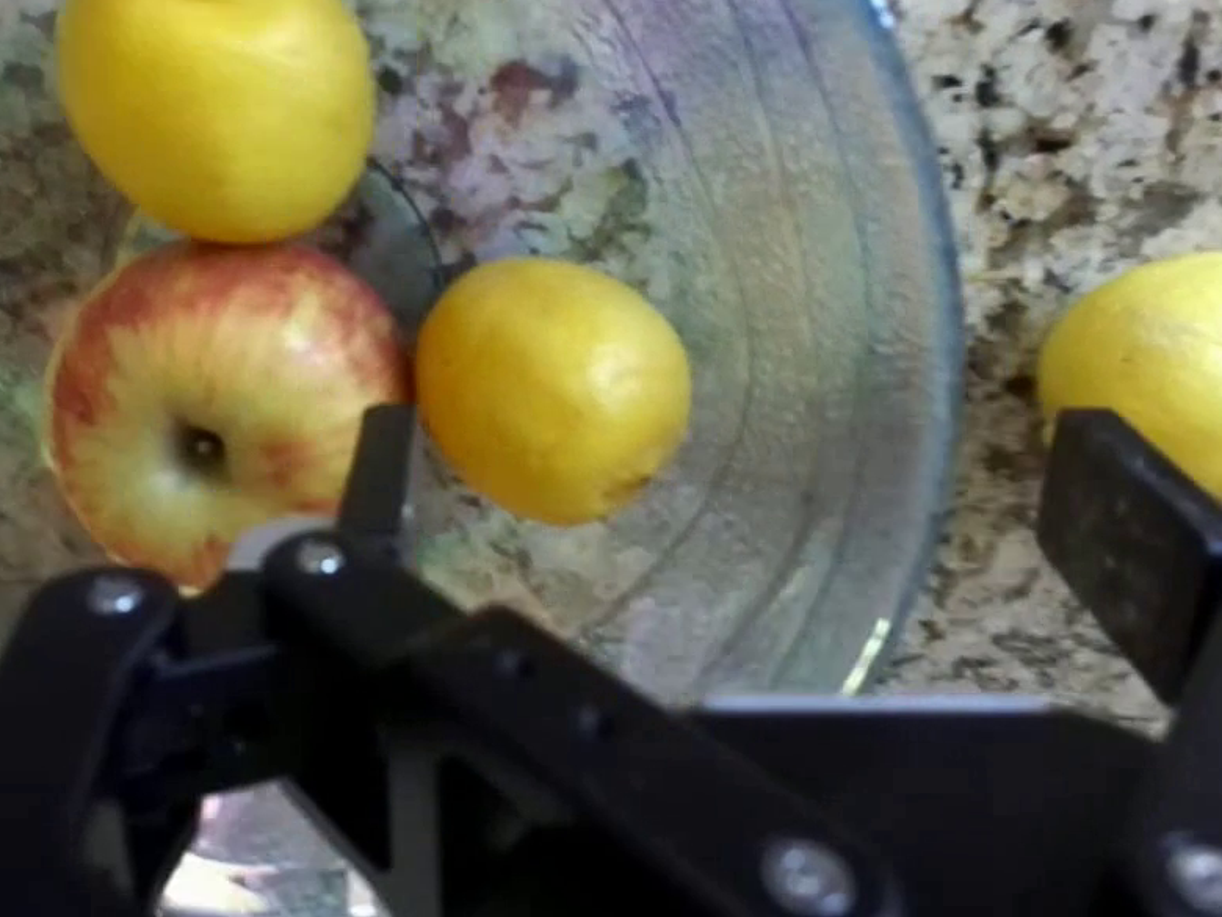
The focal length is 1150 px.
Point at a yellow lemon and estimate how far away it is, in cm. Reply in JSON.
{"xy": [213, 54], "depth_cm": 21.4}
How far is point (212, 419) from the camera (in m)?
0.238
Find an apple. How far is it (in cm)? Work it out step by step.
Position in the image: (227, 359)
Endpoints: (59, 485), (381, 302)
Apparent size = √((381 − 59)² + (485 − 302)²) = 370 px
Actual size ≈ 7.9 cm
Distance from the camera = focal length × actual size ÷ apparent size = 1150 × 7.9 ÷ 370 = 24.6 cm
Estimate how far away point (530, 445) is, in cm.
23.1
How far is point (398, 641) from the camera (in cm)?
9.8
